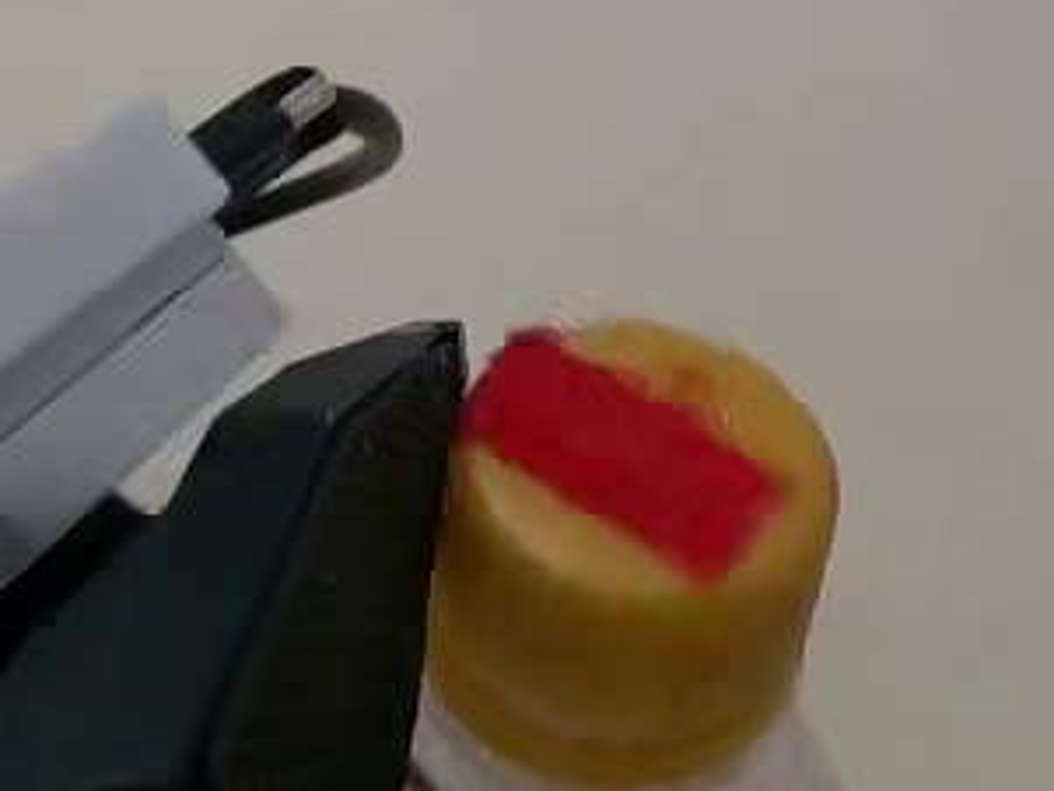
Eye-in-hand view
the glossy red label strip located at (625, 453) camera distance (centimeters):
9.6
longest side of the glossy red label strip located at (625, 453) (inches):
0.9
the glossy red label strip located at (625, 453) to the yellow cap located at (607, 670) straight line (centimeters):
1.4
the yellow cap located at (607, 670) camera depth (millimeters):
91
